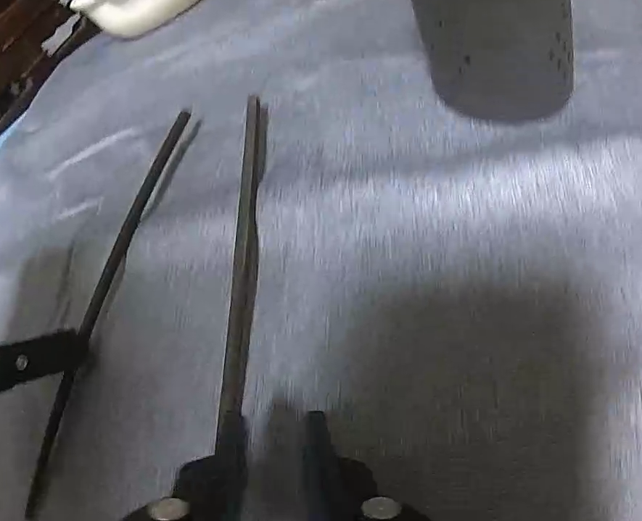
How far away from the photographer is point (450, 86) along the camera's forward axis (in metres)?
0.191

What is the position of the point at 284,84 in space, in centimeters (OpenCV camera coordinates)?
(-2.1, -11.0, 26.3)

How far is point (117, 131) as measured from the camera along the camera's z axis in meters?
0.315

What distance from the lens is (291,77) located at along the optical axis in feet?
0.870

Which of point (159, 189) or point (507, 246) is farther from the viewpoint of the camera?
point (159, 189)

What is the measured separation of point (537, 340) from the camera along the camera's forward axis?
134 mm

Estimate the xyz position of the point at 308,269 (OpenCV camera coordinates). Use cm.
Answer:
(-0.5, 0.4, 17.9)

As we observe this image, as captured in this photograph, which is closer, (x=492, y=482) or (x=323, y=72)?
(x=492, y=482)

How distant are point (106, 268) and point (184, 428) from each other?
0.355ft

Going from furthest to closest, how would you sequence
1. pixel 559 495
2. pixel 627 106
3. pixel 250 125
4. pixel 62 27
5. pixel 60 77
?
pixel 62 27
pixel 60 77
pixel 250 125
pixel 627 106
pixel 559 495

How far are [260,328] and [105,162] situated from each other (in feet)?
0.677

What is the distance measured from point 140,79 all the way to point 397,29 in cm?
23.5

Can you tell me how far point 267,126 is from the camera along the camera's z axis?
0.243 m

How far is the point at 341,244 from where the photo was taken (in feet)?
0.589

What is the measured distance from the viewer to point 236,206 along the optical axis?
21.2 centimetres

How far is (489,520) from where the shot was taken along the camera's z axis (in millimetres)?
108

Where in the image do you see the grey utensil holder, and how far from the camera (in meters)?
(494, 6), 0.139 meters

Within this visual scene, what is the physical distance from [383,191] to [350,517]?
0.136 m

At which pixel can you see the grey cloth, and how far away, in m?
(588, 303), 0.133 m
